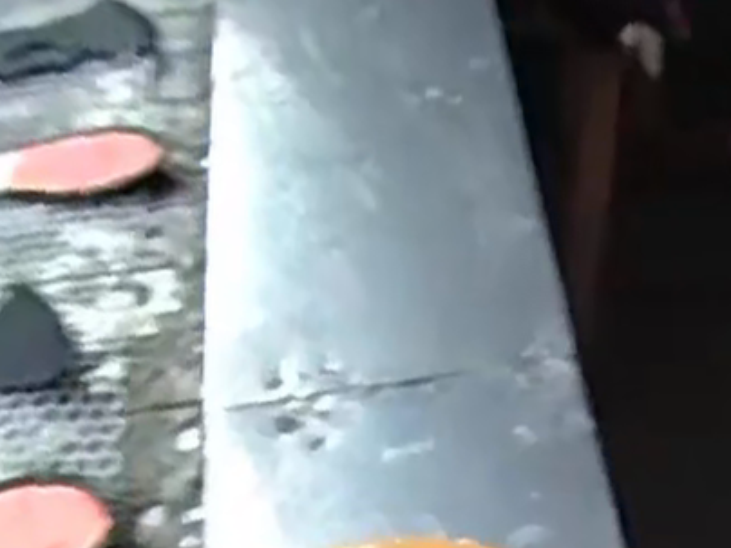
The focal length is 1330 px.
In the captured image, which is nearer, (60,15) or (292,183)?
(292,183)

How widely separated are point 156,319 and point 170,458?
0.12 meters

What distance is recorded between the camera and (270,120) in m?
1.07

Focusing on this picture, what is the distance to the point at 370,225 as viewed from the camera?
948 mm

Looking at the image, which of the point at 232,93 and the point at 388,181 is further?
the point at 232,93

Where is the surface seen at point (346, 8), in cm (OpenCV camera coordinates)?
(-1.7, -23.8, 119.1)

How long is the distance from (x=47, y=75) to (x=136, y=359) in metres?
0.38

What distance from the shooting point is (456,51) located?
1.11 meters

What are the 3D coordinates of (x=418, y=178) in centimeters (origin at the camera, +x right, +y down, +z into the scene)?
(3.9, -7.1, 98.1)

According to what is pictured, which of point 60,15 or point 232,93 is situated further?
point 60,15

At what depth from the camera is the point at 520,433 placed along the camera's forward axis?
0.82m

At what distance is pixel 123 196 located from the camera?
40.81 inches

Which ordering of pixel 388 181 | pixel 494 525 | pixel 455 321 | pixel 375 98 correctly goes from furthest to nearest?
1. pixel 375 98
2. pixel 388 181
3. pixel 455 321
4. pixel 494 525

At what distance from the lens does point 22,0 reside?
4.081 ft

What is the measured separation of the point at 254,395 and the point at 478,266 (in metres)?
0.18

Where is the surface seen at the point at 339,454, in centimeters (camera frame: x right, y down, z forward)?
(-1.5, 11.0, 81.7)

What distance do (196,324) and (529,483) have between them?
0.27 meters

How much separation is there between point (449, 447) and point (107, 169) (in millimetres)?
386

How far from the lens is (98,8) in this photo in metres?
1.23

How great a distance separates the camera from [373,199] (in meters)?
0.96

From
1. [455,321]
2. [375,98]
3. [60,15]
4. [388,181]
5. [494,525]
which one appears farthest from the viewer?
[60,15]

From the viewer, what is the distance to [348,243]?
0.94 m

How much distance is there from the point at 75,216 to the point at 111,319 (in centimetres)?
10.8
